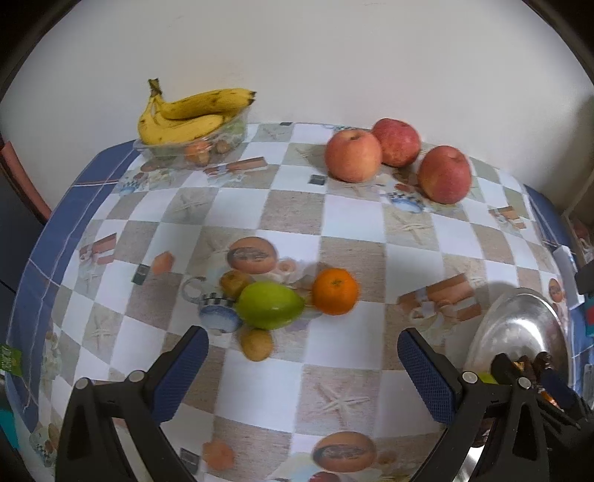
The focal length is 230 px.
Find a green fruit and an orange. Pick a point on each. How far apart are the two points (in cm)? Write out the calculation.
Green fruit: pixel (267, 305), depth ≈ 16.7 cm
Orange: pixel (335, 290), depth ≈ 17.1 cm
Offset in the image plane ≈ 5.2 cm
Depth offset = 17.1 - 16.7 = 0.4 cm
Distance = sqrt(offset in the image plane^2 + depth offset^2) = sqrt(5.2^2 + 0.4^2) = 5.2 cm
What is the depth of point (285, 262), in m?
0.217
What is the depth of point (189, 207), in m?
0.256
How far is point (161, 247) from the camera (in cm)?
22.9
